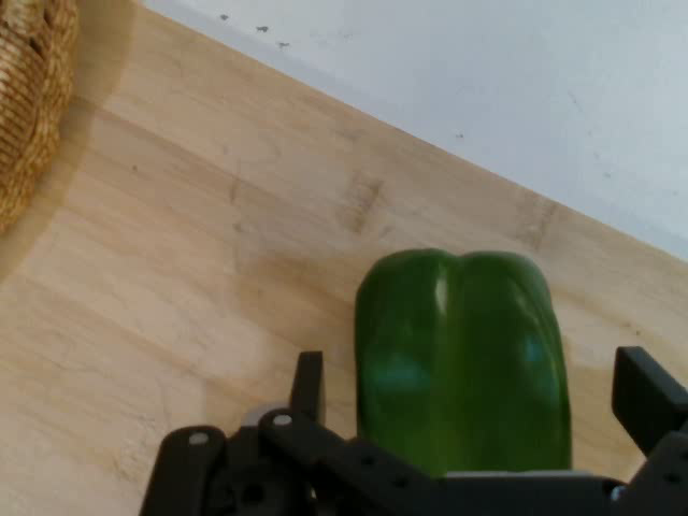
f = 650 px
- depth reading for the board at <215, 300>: 25.0 centimeters
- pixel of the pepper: <463, 360>
